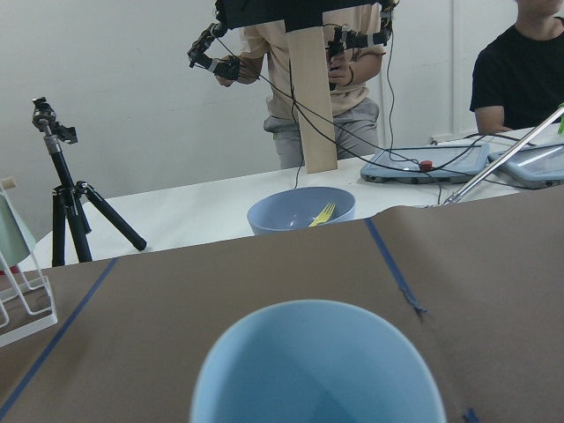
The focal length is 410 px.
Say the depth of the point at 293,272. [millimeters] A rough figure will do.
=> ~521 mm
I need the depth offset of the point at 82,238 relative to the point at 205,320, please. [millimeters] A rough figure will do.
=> ~296 mm
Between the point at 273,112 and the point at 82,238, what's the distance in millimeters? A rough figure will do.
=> ~974 mm
